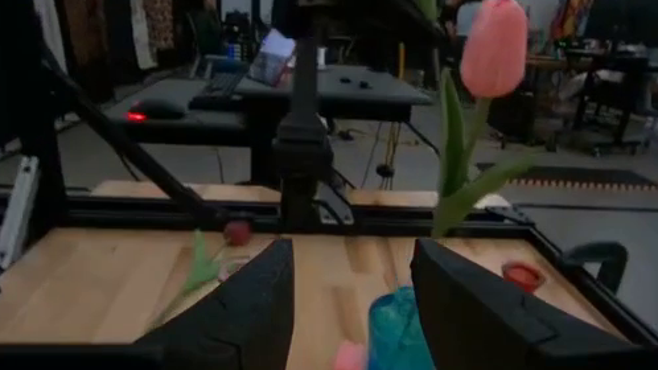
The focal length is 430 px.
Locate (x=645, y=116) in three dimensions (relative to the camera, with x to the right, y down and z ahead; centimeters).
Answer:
(307.0, -66.1, 420.1)

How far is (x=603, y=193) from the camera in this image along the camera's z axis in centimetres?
322.5

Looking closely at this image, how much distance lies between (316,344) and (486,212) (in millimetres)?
417

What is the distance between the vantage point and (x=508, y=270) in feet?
1.300

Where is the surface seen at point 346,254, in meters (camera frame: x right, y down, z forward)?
(0.024, 0.097, 0.604)

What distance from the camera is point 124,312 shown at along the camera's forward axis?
1.496ft

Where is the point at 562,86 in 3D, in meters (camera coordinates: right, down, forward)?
(2.459, -1.040, 4.558)

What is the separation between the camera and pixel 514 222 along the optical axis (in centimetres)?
69.9

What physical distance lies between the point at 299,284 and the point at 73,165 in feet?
9.964

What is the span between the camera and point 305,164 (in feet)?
1.988

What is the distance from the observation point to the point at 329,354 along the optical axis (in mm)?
426

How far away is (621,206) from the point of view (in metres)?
3.009

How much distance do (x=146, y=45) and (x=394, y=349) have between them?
5700mm

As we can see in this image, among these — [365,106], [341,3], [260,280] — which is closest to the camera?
[260,280]

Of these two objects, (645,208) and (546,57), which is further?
(546,57)

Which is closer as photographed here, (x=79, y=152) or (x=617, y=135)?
(x=79, y=152)

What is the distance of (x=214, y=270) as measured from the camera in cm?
53.9

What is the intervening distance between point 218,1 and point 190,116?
4.771 metres

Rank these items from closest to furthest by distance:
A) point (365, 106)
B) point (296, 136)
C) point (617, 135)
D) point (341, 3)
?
point (341, 3)
point (296, 136)
point (365, 106)
point (617, 135)

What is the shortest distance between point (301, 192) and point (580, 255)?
1.285 feet

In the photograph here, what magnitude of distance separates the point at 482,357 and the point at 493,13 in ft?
0.551

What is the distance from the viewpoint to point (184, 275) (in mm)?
528

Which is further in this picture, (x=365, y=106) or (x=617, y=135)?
(x=617, y=135)
